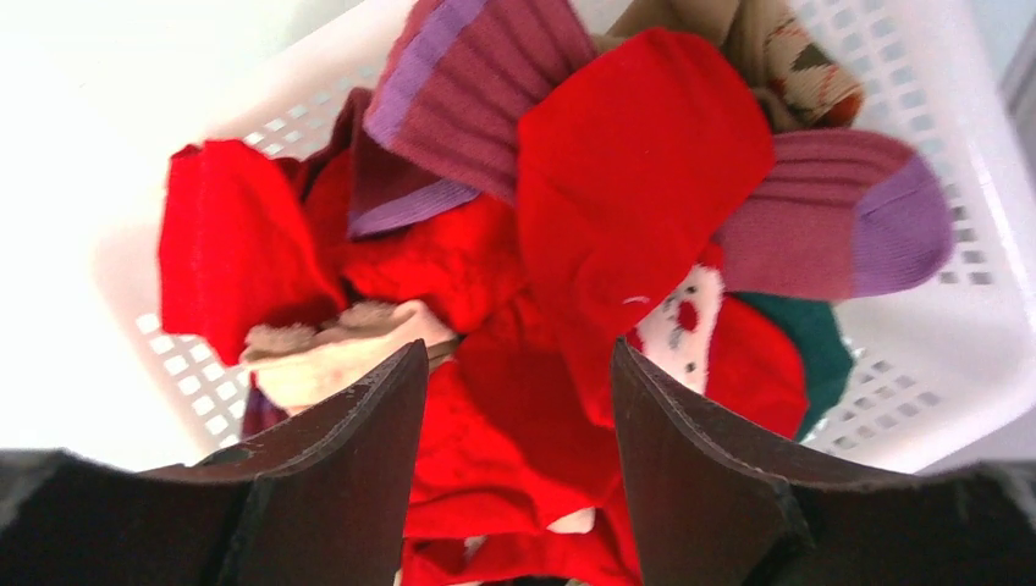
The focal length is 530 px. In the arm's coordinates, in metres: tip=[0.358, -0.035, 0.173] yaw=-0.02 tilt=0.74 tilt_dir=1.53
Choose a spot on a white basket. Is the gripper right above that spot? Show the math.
White basket: at (943, 377)
Spot straight below the gripper: (515, 317)
Gap right in the picture ≈ 0.193 m
Gap up in the picture ≈ -0.033 m
Picture right, in the arm's axes = (cos(yaw), sin(yaw)) = (cos(-0.02), sin(-0.02)) = (1.000, -0.020)
Picture up, in the arm's axes = (-sin(yaw), cos(yaw)) = (0.020, 1.000)
Move = gap right × picture right + gap up × picture up = 0.193 × (1.000, -0.020) + (-0.033) × (0.020, 1.000) = (0.192, -0.037) m
Target = tip + move = (0.358, -0.035) + (0.192, -0.037) = (0.550, -0.072) m
Length of the move = √(0.192² + (-0.037)²) = 0.196 m
Lined up (within 0.02 m)? 0.196 ≥ 0.02, so no
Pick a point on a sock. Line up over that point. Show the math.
Sock: at (836, 235)
Spot straight below the gripper: (515, 317)
Gap right in the picture ≈ 0.139 m
Gap up in the picture ≈ 0.031 m
Picture right, in the arm's axes = (cos(yaw), sin(yaw)) = (cos(-0.02), sin(-0.02)) = (1.000, -0.020)
Picture up, in the arm's axes = (-sin(yaw), cos(yaw)) = (0.020, 1.000)
Move = gap right × picture right + gap up × picture up = 0.139 × (1.000, -0.020) + 0.031 × (0.020, 1.000) = (0.140, 0.028) m
Target = tip + move = (0.358, -0.035) + (0.140, 0.028) = (0.498, -0.007) m
Length of the move = √(0.140² + 0.028²) = 0.143 m
Lined up before moving (within 0.02 m)? 0.143 ≥ 0.02, so no
